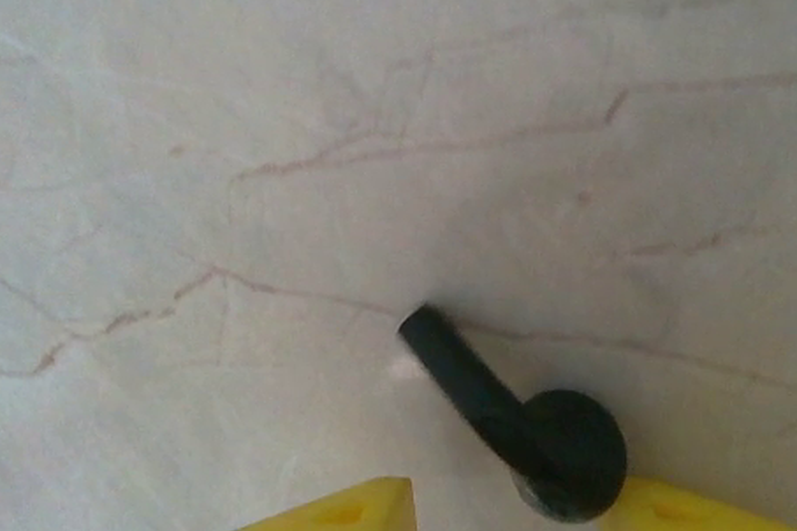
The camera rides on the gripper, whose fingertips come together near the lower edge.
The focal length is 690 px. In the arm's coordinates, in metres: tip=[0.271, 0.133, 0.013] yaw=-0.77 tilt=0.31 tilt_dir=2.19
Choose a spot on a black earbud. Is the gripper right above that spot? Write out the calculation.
Black earbud: pixel (562, 443)
Going straight down, the gripper lands at: (517, 490)
Error right in the picture: about 0.009 m
Error up in the picture: about 0.020 m
Picture right, in the arm's axes = (cos(yaw), sin(yaw)) = (cos(-0.77), sin(-0.77)) = (0.718, -0.696)
Picture up, in the arm's axes = (-sin(yaw), cos(yaw)) = (0.696, 0.718)
Move = error right * picture right + error up * picture up = 0.009 * (0.718, -0.696) + 0.020 * (0.696, 0.718) = (0.020, 0.008) m
Target = tip + move = (0.271, 0.133) + (0.020, 0.008) = (0.291, 0.141) m
Length of the move = sqrt(0.020^2 + 0.008^2) = 0.022 m
Lined up (within 0.02 m)? 0.022 >= 0.02, so no
